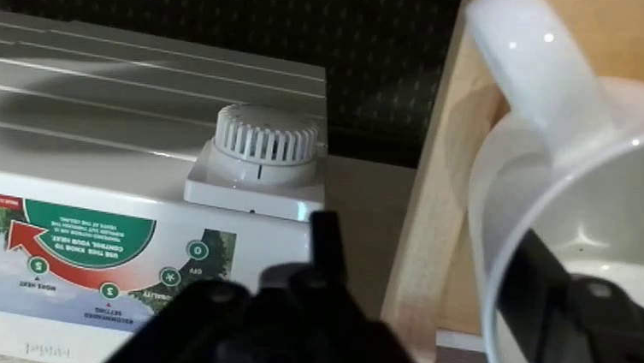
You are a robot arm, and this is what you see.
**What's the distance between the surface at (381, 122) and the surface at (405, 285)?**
76.0 centimetres

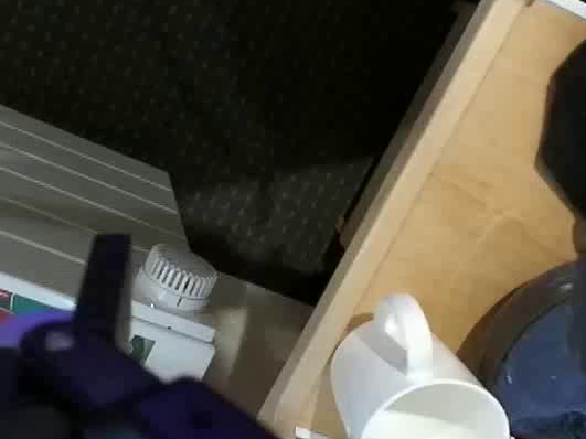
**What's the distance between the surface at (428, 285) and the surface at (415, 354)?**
7.9 centimetres

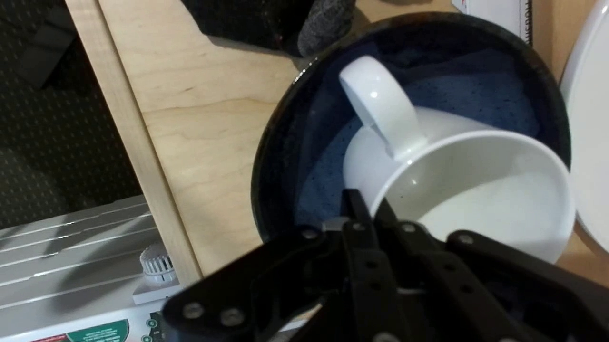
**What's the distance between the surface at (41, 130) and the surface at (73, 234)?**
42.5 centimetres

